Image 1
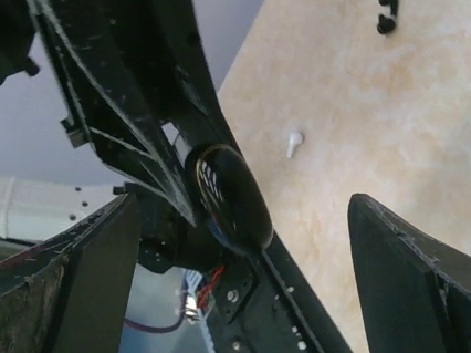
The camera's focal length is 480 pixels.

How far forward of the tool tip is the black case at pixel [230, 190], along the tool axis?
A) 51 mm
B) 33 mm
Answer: B
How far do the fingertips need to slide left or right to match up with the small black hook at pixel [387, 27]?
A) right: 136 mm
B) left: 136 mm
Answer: A
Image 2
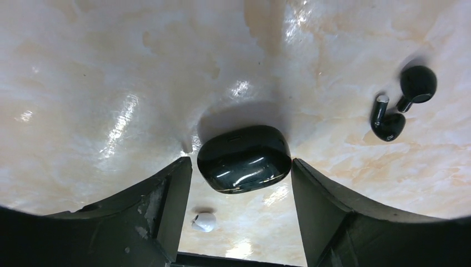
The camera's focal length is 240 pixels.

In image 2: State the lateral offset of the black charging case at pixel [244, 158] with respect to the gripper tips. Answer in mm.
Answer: Right: 3 mm.
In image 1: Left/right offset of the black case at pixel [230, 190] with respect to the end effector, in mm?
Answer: Left: 7 mm.
